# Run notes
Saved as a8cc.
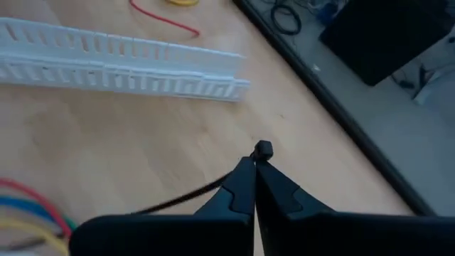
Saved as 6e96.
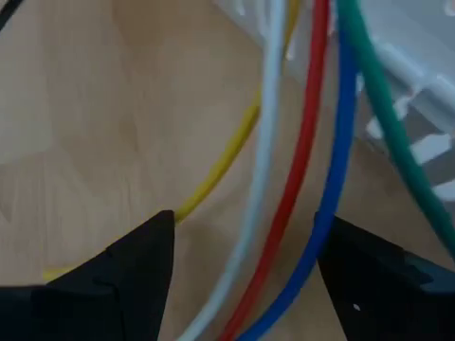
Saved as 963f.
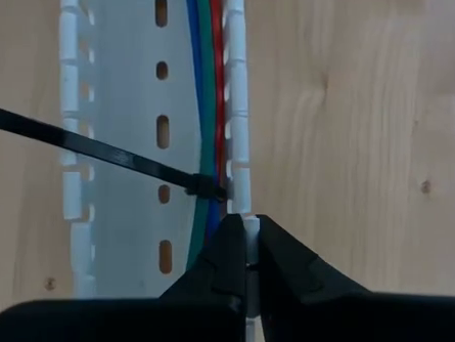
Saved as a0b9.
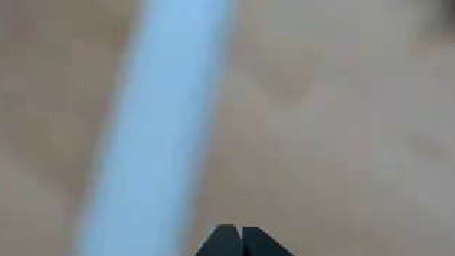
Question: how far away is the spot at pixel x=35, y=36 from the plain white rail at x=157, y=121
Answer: 3.3 inches

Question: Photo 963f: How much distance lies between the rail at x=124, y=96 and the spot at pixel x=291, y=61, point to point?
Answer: 3.2 inches

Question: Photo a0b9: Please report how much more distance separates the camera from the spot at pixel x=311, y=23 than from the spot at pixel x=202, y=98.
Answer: 1.7 inches

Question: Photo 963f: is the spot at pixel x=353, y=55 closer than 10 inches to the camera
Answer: Yep

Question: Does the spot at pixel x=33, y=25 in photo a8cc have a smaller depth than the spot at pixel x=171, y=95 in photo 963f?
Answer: Nope

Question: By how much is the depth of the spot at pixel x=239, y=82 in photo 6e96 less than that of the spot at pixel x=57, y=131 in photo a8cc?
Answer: 4.1 inches

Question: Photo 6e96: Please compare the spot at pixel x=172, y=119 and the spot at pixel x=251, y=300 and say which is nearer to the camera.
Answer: The spot at pixel x=251, y=300

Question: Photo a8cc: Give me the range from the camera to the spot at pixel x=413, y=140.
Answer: 69.0 inches

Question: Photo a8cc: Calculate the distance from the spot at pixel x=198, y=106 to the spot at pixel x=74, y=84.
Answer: 6.0 inches

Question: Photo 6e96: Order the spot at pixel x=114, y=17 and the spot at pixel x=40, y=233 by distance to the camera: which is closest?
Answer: The spot at pixel x=40, y=233

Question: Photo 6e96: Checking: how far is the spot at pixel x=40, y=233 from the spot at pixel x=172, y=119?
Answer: 3.4 inches

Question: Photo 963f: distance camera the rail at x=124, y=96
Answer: 5.7 inches

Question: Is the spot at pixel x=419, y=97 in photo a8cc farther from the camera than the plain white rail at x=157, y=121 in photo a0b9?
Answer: Yep

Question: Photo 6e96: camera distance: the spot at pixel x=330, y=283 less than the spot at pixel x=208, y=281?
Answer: Yep

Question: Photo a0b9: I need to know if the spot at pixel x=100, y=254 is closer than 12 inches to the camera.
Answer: Yep

